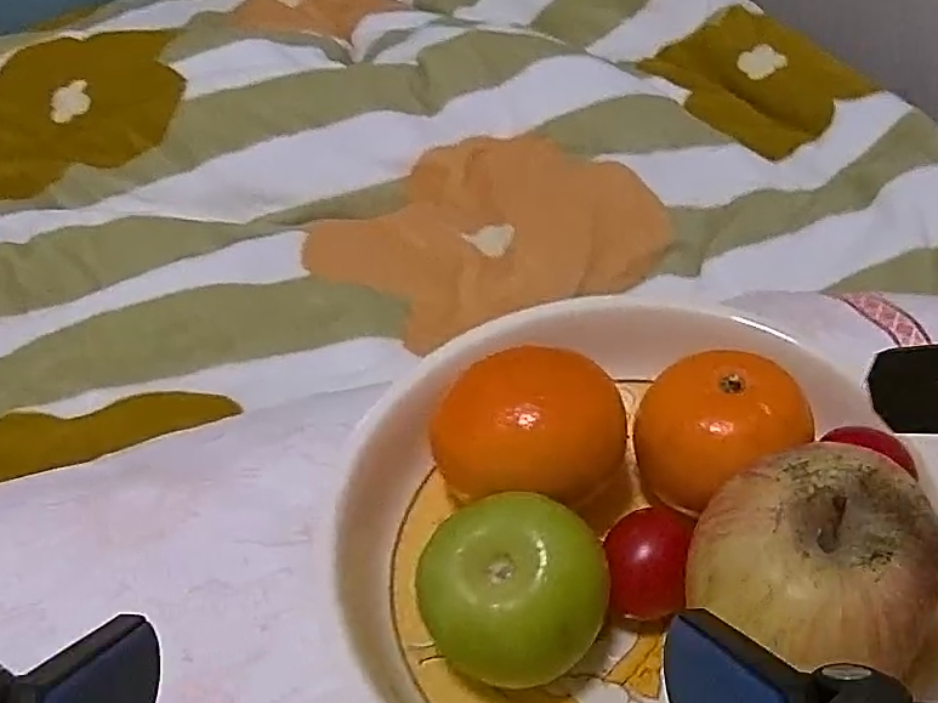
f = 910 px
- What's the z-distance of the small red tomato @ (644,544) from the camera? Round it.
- About 25 cm.
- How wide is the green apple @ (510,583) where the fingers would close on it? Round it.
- 5 cm, roughly.
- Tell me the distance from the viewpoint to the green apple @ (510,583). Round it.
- Its depth is about 23 cm.
